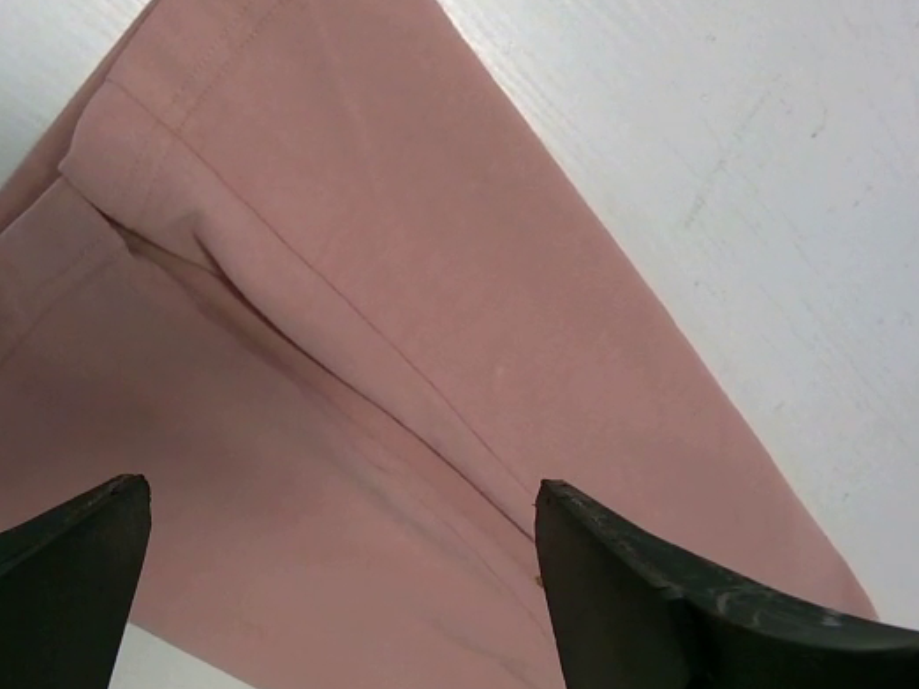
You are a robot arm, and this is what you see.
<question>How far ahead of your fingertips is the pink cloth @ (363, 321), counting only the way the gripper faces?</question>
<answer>0.109m.</answer>
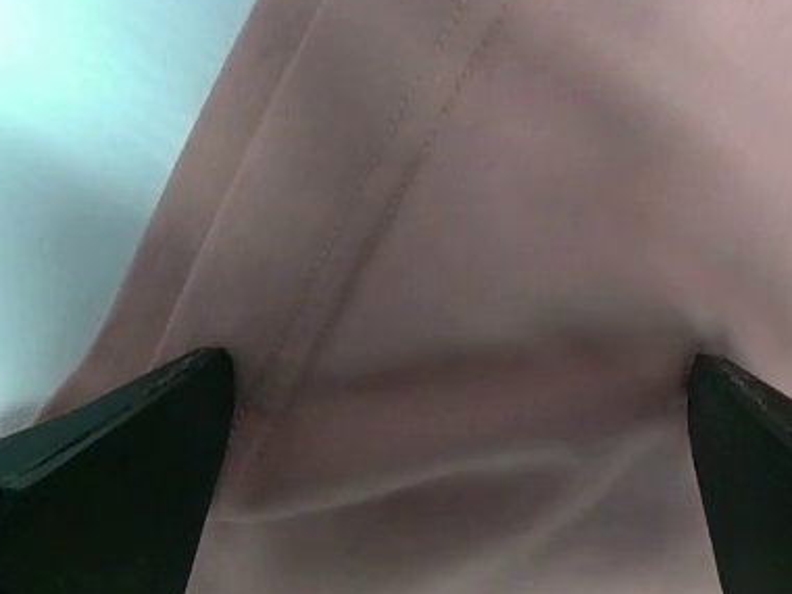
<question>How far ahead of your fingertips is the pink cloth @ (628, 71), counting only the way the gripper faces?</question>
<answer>0.032m.</answer>
